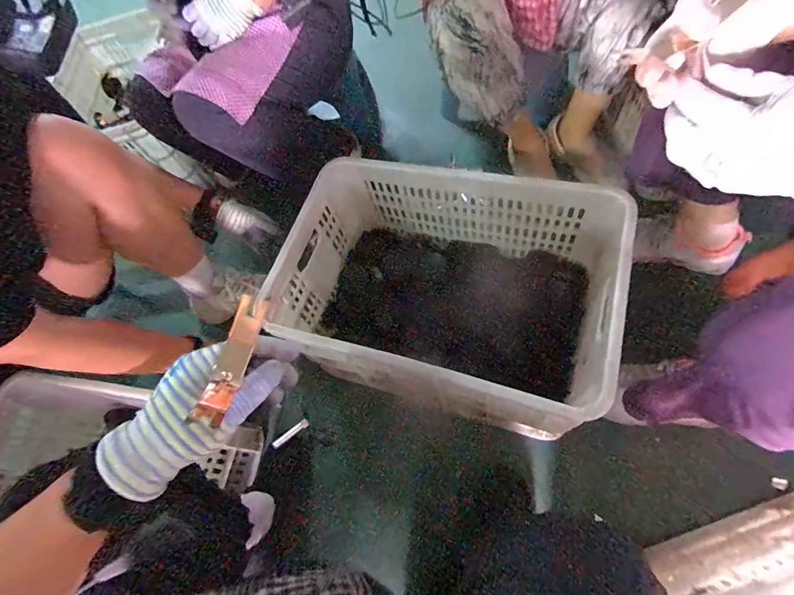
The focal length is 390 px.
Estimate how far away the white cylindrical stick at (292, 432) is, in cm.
79.0
